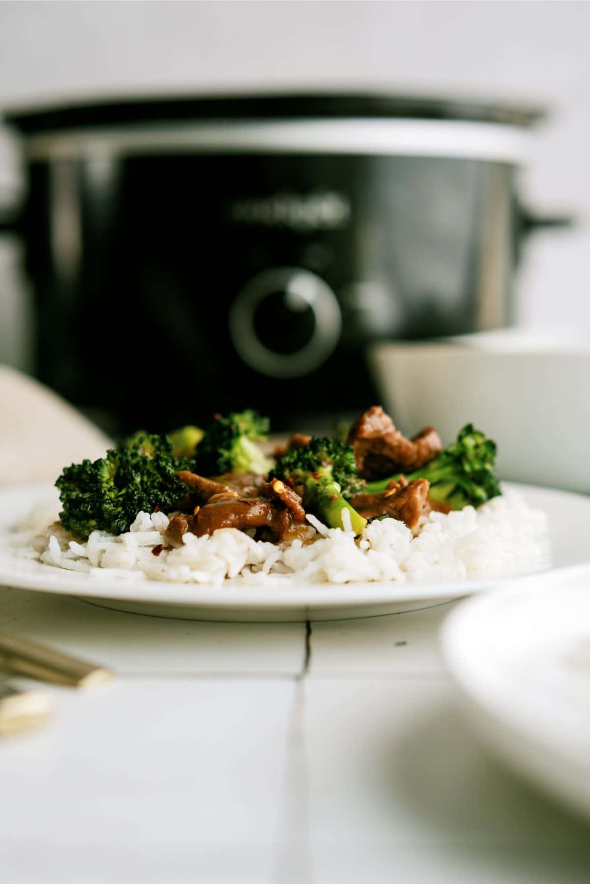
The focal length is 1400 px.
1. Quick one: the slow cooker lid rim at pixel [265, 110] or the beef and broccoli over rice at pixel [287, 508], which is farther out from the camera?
slow cooker lid rim
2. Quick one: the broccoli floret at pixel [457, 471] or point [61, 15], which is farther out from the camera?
point [61, 15]
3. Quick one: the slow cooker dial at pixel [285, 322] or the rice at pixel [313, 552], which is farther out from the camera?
slow cooker dial
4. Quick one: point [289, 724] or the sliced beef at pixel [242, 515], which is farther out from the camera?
sliced beef at pixel [242, 515]
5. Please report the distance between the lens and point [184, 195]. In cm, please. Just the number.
85.0
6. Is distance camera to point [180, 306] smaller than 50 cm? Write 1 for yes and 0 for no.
0
